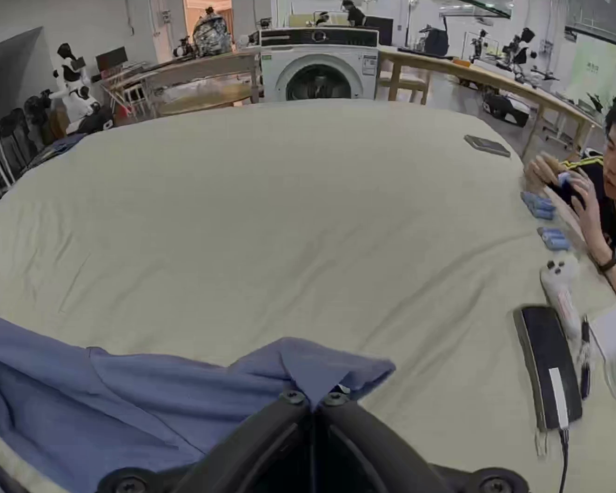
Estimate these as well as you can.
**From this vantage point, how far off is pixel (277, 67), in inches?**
The camera is 46.4in from pixel (277, 67).

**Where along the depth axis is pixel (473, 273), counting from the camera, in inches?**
That's 12.3in.

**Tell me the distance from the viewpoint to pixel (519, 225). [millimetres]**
Roughly 387mm from the viewpoint.

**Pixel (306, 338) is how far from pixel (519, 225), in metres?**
Roughly 0.434m.

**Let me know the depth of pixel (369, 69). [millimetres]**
Pixel (369, 69) sits about 1155mm away.

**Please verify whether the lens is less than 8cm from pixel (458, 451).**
no

